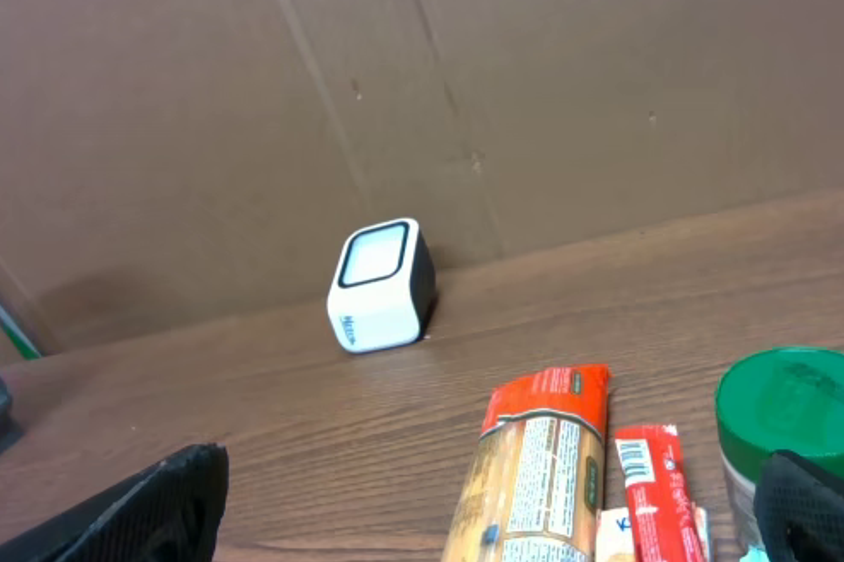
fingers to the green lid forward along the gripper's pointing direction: 10.9 centimeters
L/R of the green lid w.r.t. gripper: right
